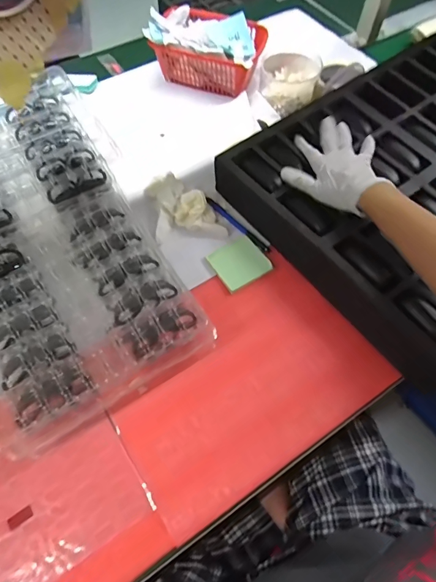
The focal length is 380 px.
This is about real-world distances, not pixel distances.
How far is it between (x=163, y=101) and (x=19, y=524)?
0.753 m

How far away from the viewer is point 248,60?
0.746m

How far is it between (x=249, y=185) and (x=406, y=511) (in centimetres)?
51.8

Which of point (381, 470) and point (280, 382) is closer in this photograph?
point (280, 382)

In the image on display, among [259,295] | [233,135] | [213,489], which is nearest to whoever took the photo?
[213,489]

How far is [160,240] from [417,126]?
46.8 centimetres

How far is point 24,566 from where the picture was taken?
1.306 ft

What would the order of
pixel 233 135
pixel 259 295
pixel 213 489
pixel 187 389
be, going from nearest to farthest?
pixel 213 489
pixel 187 389
pixel 259 295
pixel 233 135

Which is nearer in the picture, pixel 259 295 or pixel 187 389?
pixel 187 389

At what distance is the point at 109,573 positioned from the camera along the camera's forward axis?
0.398 m

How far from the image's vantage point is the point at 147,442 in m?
0.460

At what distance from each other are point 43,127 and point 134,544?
1.939ft

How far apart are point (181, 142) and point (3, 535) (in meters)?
0.655

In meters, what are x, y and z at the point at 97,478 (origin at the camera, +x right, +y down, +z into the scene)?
(-0.138, 0.215, 0.442)

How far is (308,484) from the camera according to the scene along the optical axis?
59.8cm

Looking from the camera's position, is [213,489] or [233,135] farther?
[233,135]

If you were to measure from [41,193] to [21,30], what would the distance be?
352mm

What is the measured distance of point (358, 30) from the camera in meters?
1.002

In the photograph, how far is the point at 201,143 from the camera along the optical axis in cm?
73.1

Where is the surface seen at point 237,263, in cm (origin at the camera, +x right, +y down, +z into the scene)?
(2.9, -4.2, 57.8)

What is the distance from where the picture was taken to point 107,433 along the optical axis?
46.5cm

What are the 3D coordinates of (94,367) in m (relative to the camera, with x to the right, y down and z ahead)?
(-0.139, 0.087, 0.435)

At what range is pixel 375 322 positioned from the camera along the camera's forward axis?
499mm
